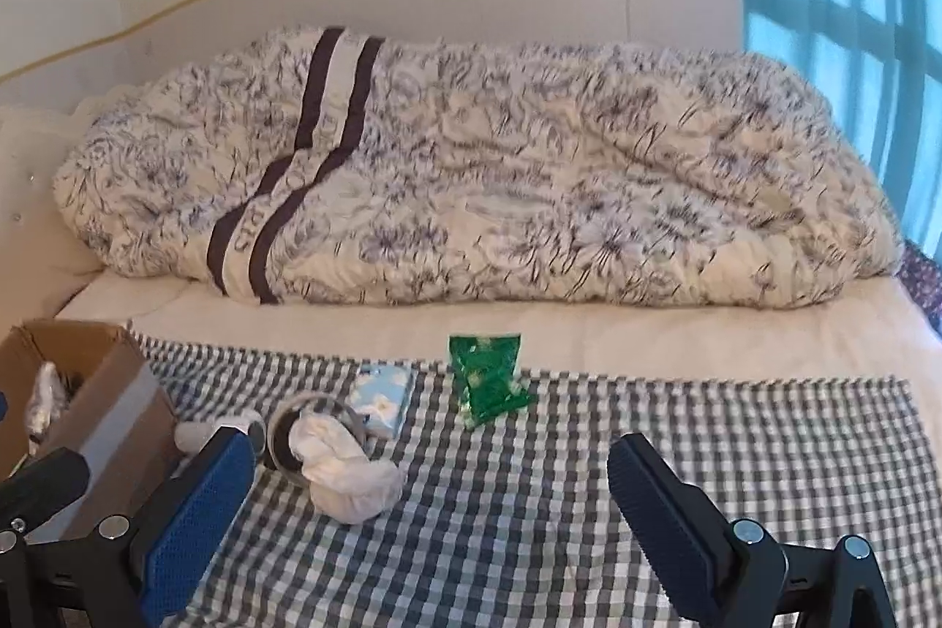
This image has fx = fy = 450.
[request] the green packet how wide
In inches, please. Roughly is fine.
[reply] Approximately 2 inches
[request] camera to the green packet distance pls
In inches, please. Roughly is fine.
[reply] Approximately 16 inches
[request] Depth reading at the blue tissue pack? In inches, please. Roughly is fine.
[reply] Approximately 16 inches
